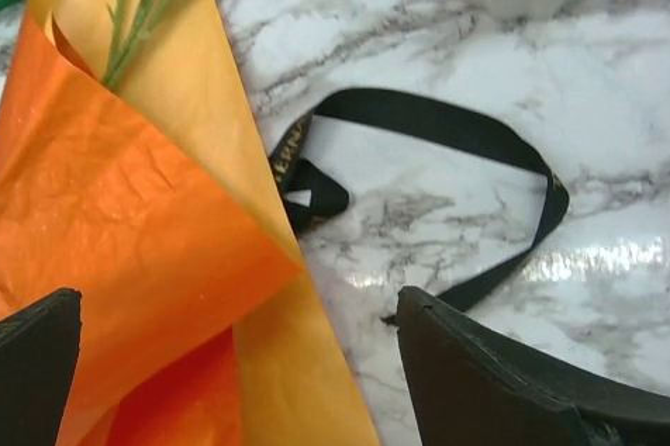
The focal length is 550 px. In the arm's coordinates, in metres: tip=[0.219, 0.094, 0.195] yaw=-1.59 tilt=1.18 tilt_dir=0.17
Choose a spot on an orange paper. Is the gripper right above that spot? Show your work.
Orange paper: pixel (218, 436)
Spot straight below the gripper: (386, 340)
Error right in the picture ≈ -0.059 m
Error up in the picture ≈ -0.044 m
Picture right, in the arm's axes = (cos(yaw), sin(yaw)) = (cos(-1.59), sin(-1.59)) = (-0.019, -1.000)
Picture up, in the arm's axes = (-sin(yaw), cos(yaw)) = (1.000, -0.019)
Move = error right · picture right + error up · picture up = -0.059 · (-0.019, -1.000) + (-0.044) · (1.000, -0.019) = (-0.043, 0.060) m
Goal = tip + move = (0.219, 0.094) + (-0.043, 0.060) = (0.176, 0.154) m
Distance to move = √((-0.043)² + 0.060²) = 0.074 m
Lined up (within 0.02 m)? 0.074 ≥ 0.02, so no
